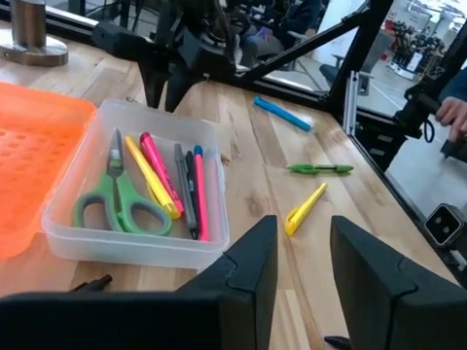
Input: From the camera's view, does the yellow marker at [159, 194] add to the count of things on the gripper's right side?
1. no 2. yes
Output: 1. no
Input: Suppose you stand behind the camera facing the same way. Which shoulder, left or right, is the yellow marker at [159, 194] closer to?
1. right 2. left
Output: 2. left
